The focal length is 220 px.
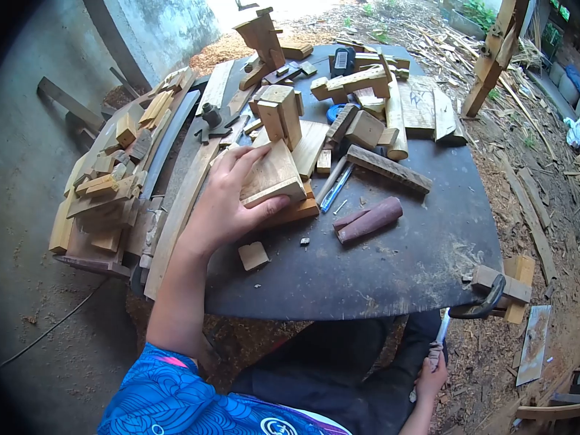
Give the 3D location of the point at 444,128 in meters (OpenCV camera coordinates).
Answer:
(0.292, -0.174, 0.326)

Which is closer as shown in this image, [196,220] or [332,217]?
[196,220]

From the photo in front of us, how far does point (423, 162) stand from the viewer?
0.34 meters

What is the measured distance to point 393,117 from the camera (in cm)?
34.2

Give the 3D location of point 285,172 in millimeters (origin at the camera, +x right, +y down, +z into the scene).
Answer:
(-7, -58, 288)

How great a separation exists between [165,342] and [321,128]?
0.44 m

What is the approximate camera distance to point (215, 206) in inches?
10.45

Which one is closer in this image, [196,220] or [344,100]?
[196,220]

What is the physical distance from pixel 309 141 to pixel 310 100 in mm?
164

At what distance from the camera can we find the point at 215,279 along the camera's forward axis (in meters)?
0.33

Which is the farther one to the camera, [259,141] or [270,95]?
[259,141]

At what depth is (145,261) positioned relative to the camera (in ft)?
1.13

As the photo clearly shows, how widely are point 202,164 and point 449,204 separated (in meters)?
0.46

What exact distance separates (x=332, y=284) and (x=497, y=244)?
30.3 cm

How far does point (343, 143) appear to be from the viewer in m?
0.38

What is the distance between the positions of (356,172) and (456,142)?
0.777 feet

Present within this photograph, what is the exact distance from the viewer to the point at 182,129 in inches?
23.76

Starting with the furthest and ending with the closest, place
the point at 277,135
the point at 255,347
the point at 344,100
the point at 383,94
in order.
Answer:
the point at 255,347
the point at 344,100
the point at 383,94
the point at 277,135

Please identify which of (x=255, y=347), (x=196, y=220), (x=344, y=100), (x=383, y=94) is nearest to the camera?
(x=196, y=220)

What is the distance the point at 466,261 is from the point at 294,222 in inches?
11.22

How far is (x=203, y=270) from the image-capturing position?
28.1 cm

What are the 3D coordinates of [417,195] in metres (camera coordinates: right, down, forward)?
(0.206, -0.036, 0.320)

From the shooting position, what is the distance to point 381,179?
346 mm
